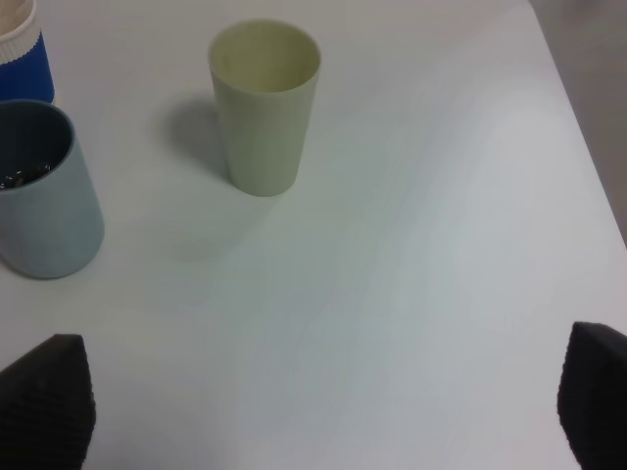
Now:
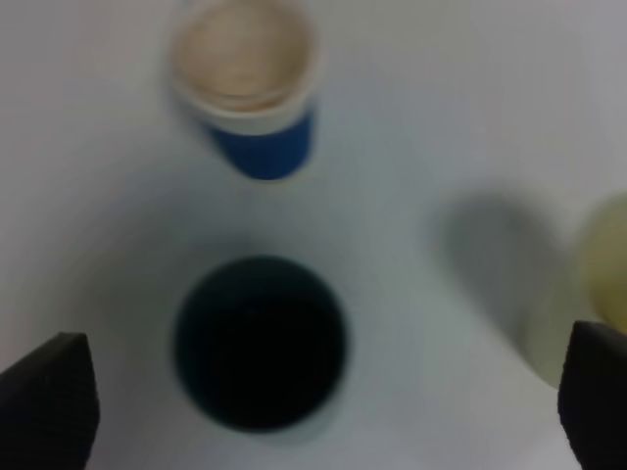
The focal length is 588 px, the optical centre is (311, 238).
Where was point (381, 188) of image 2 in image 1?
[119, 109]
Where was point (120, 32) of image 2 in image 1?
out of view
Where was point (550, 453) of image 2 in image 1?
[268, 229]
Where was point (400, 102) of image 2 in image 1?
[122, 58]
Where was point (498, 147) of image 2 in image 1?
[199, 73]
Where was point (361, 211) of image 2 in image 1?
[107, 126]
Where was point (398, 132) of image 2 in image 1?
[124, 75]
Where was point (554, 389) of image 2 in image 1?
[264, 195]
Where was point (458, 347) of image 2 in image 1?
[195, 188]
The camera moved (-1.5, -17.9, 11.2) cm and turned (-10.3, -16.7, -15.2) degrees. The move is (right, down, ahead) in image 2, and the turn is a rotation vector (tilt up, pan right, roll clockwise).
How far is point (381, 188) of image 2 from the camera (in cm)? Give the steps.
In image 1: (119, 109)
Lens distortion: small
With the camera's turn undone = (119, 109) rotated by (10.3, 16.7, 15.2) degrees = (344, -24)
Disparity in y = -24 - 188 = -212 px
Pixels from centre = -24 - 238 = -262 px
Depth = (focal length * move down - pixels from centre * move ahead) / disparity = (588 * (-17.9) - (-262) * 11.2) / (-212) = (-10525.2 - (-2934.4)) / (-212) = -7590.8 / (-212) = 35.8 cm
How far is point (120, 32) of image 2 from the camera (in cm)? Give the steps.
In image 1: out of view, so can't triangulate
Depth ≈ 42.8 cm
